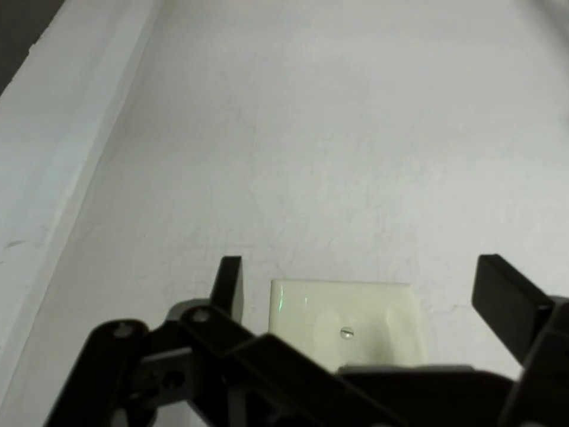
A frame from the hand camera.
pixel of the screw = column 347, row 333
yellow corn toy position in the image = no yellow corn toy visible
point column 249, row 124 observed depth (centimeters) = 32
